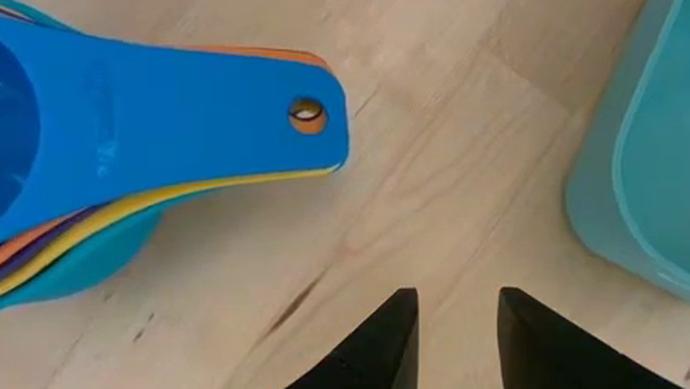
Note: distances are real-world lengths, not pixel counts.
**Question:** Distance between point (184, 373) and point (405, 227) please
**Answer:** ~9.2cm

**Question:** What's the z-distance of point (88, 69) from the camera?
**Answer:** 12.3cm from the camera.

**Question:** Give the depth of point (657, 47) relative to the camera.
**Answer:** It's 13.9cm away.

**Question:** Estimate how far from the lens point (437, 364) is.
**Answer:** Somewhere near 18.1cm.

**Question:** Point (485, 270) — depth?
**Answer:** Close to 18.6cm.

